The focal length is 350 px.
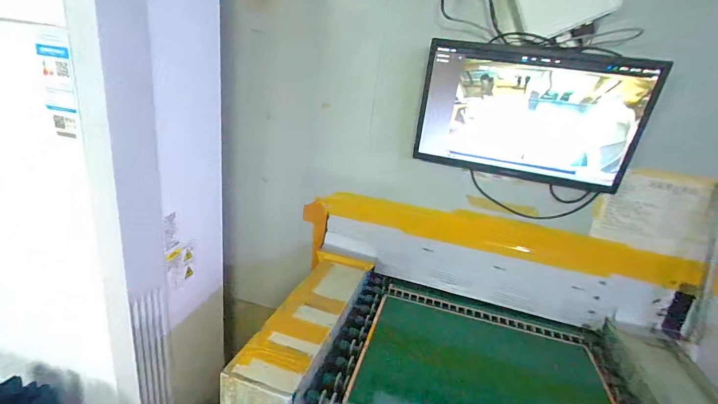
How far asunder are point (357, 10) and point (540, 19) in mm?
495

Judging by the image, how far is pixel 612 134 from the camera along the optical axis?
2.906ft

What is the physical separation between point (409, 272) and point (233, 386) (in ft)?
2.180

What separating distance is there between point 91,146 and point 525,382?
3.887ft

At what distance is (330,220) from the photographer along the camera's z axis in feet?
3.941

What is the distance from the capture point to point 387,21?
39.18 inches

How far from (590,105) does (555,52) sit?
0.517 feet

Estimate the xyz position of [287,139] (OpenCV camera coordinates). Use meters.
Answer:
(-0.255, -0.224, 1.251)

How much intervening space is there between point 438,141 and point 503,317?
58.0cm

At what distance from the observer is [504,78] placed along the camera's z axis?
0.877 metres

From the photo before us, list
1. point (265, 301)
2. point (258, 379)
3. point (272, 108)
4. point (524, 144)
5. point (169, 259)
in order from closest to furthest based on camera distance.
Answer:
point (258, 379) < point (169, 259) < point (524, 144) < point (272, 108) < point (265, 301)

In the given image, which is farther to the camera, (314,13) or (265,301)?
(265,301)

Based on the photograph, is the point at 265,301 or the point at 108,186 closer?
the point at 108,186

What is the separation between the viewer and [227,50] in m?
1.146

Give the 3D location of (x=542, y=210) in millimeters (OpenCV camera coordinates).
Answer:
(558, 25, 1062)

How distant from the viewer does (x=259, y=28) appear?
1116 millimetres

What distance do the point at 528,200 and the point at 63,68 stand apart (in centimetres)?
115.3

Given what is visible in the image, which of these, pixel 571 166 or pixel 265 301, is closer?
pixel 571 166

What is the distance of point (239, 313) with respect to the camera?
139.2 cm

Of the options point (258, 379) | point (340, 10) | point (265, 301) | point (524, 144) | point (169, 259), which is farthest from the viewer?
point (265, 301)

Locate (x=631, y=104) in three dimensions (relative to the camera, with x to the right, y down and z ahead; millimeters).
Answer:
(655, -235, 839)

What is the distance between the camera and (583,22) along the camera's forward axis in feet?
2.672

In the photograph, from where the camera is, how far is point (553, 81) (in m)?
0.846
